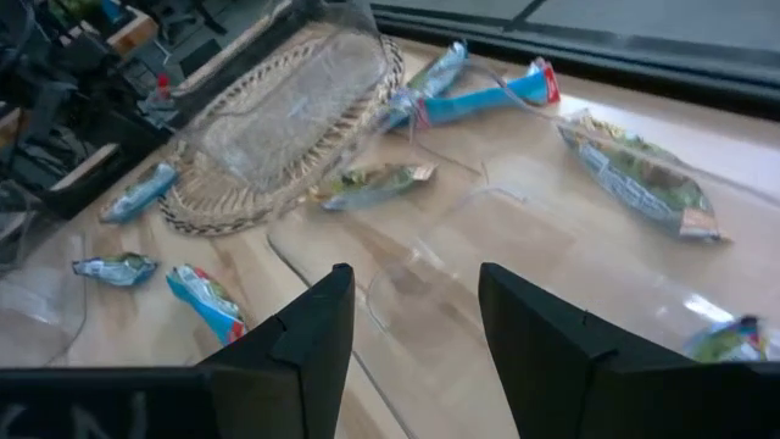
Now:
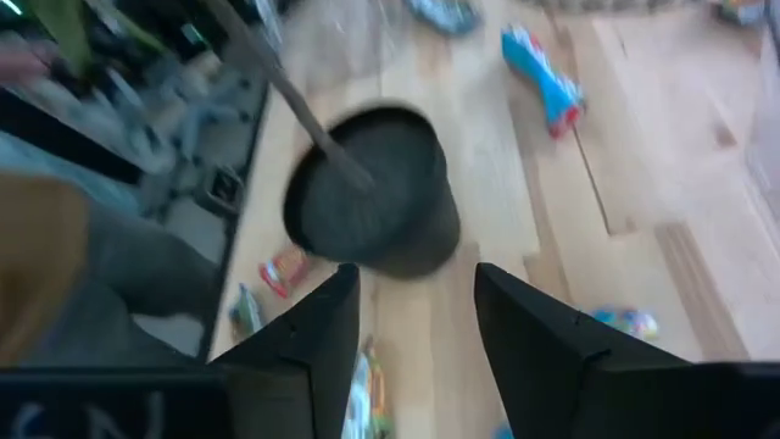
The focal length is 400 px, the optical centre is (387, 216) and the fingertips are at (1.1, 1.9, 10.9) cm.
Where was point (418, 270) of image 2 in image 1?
out of view
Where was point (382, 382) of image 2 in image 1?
out of view
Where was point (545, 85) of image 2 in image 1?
[205, 314]
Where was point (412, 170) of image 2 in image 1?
out of view
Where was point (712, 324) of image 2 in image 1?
out of view
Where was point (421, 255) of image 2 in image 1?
out of view
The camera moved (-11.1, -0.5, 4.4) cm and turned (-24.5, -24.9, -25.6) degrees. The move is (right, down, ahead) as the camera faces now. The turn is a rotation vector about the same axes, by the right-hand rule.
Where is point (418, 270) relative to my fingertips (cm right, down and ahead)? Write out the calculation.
In image 1: out of view, so can't triangulate
Estimated depth ≈ 29.8 cm
Right of the camera = (x − centre x) × depth / focal length = (418 − 387) × 29.8 / 400 = 2.3 cm
Down from the camera = (y − centre y) × depth / focal length = (270 − 216) × 29.8 / 400 = 4.0 cm
Offset = (right, down, depth) − fingertips = (2.3, 4.0, 29.8) − (1.1, 1.9, 10.9) = (1.2, 2.1, 18.9) cm
Between the fingers? no
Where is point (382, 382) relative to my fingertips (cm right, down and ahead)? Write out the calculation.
In image 1: out of view, so can't triangulate
Estimated depth ≈ 27.6 cm
Right of the camera = (x − centre x) × depth / focal length = (382 − 387) × 27.6 / 400 = -0.3 cm
Down from the camera = (y − centre y) × depth / focal length = (382 − 216) × 27.6 / 400 = 11.5 cm
Offset = (right, down, depth) − fingertips = (-0.3, 11.5, 27.6) − (1.1, 1.9, 10.9) = (-1.4, 9.6, 16.7) cm
Between the fingers? no
